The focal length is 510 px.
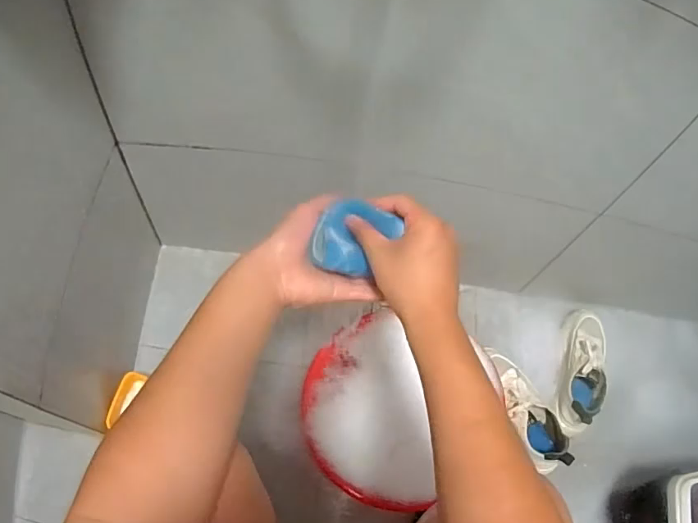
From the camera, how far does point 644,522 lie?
2.497 ft

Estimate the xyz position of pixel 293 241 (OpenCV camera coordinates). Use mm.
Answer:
(-52, -19, 477)

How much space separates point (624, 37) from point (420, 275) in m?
0.36

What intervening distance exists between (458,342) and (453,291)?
0.05 meters

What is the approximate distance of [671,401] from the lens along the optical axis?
986mm

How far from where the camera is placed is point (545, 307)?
104.0 cm

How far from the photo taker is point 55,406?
1.961 ft

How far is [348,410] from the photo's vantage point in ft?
2.63

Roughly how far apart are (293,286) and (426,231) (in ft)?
0.43

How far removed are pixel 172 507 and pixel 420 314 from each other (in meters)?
0.26

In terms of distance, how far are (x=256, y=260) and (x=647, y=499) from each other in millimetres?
880

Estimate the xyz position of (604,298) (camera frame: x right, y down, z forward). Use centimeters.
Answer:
(54.7, 7.0, 98.8)

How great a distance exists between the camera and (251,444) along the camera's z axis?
0.90m

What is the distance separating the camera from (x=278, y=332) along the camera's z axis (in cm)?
102.0

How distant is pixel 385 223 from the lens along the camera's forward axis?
19.22 inches

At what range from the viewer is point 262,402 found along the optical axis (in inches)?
37.40

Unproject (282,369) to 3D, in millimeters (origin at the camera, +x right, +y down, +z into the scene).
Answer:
(-132, 211, 981)
